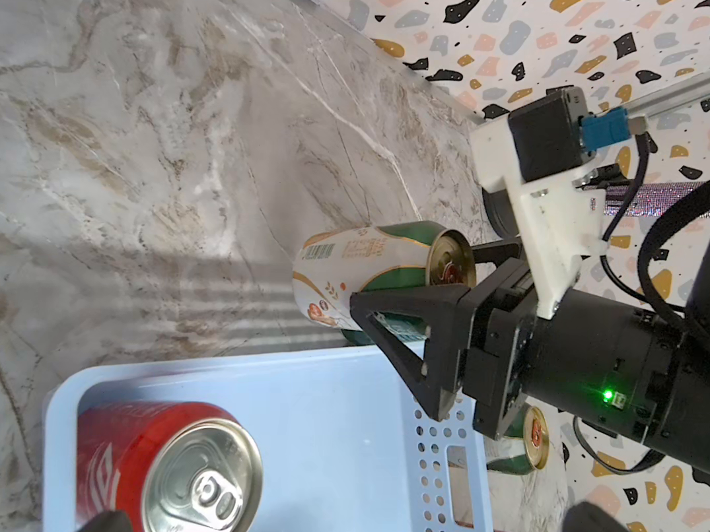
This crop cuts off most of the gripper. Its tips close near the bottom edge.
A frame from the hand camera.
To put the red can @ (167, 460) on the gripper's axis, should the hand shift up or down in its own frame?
down
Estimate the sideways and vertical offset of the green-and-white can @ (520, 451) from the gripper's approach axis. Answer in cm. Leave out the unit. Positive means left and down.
[-15, 22]
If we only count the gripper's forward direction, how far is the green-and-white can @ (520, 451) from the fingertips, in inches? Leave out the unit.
9
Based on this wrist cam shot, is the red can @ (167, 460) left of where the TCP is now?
Yep
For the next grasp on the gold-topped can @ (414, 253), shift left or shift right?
right
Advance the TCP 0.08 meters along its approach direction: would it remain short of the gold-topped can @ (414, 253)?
Yep
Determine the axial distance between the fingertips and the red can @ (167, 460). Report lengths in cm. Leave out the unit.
6
